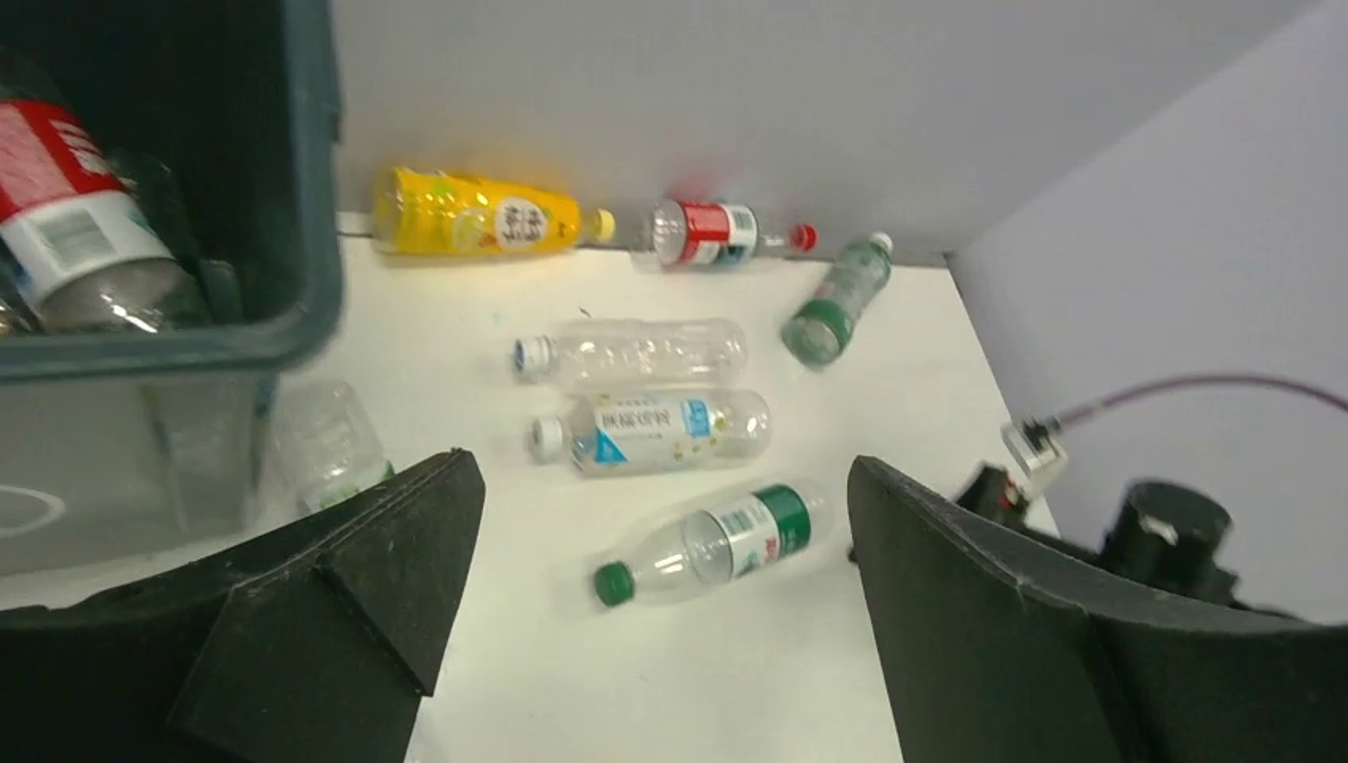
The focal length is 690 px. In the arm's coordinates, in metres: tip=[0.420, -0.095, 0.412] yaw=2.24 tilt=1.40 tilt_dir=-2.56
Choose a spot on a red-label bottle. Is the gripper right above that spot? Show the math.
Red-label bottle: pixel (64, 209)
Going straight down, the gripper lands at: (406, 657)
Offset right in the image ~ -0.207 m
Offset up in the image ~ 0.162 m
Image right, in the arm's axes = (cos(yaw), sin(yaw)) = (cos(2.24), sin(2.24)) = (-0.620, 0.784)
Image up, in the arm's axes = (-sin(yaw), cos(yaw)) = (-0.784, -0.620)
Move = offset right * image right + offset up * image up = -0.207 * (-0.620, 0.784) + 0.162 * (-0.784, -0.620) = (0.001, -0.263) m
New position = tip + move = (0.420, -0.095) + (0.001, -0.263) = (0.421, -0.358) m
Distance to move = sqrt(0.001**2 + (-0.263)**2) = 0.263 m
Lined up (within 0.02 m)? 0.263 >= 0.02, so no
